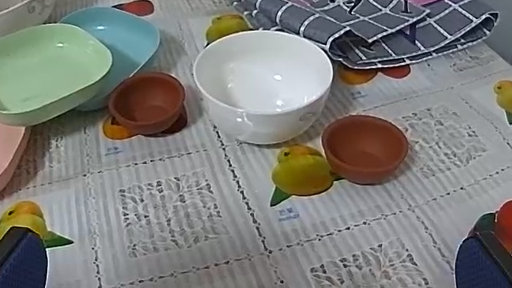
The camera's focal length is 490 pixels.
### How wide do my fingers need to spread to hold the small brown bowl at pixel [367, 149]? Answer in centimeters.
~7.0 centimeters.

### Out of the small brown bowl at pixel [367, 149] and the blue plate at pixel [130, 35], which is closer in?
The small brown bowl.

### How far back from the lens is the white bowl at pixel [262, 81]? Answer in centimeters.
~46.6 centimeters.

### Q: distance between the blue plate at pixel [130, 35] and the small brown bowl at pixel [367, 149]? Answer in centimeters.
~29.7 centimeters.

